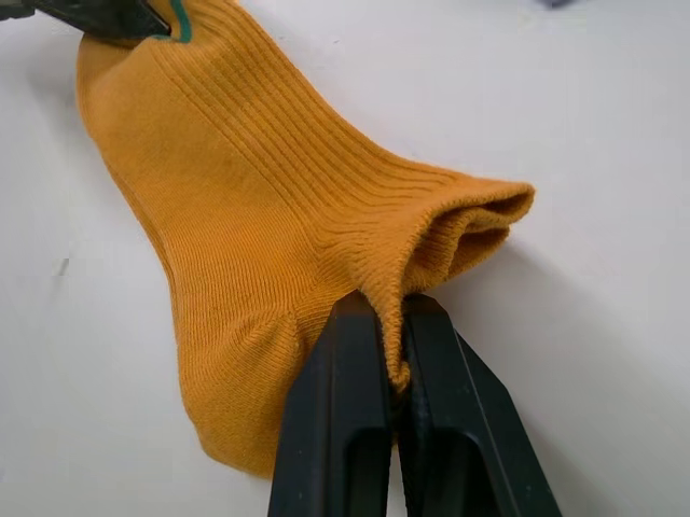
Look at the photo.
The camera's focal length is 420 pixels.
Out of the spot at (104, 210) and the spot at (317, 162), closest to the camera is the spot at (317, 162).
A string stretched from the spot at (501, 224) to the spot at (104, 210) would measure 15.1 centimetres.
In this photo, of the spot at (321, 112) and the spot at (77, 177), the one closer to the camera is the spot at (321, 112).
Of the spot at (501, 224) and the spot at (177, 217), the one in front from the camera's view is the spot at (501, 224).
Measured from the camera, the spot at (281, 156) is 12.2 centimetres away.
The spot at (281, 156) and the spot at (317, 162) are 1.2 centimetres apart.
